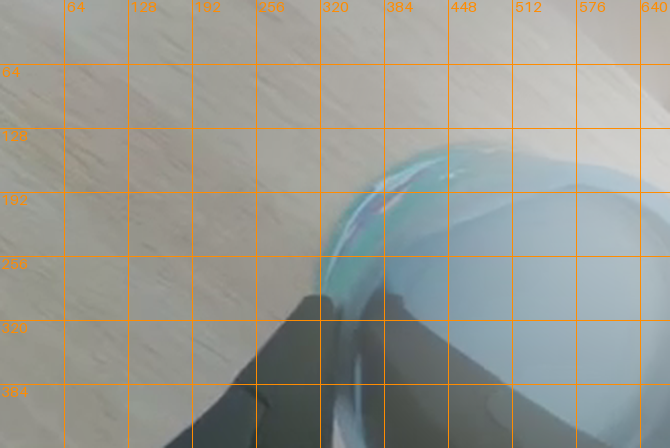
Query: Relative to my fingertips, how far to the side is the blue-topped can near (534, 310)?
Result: 3.6 cm to the right
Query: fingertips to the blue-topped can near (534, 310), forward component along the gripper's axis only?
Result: about 1.3 cm
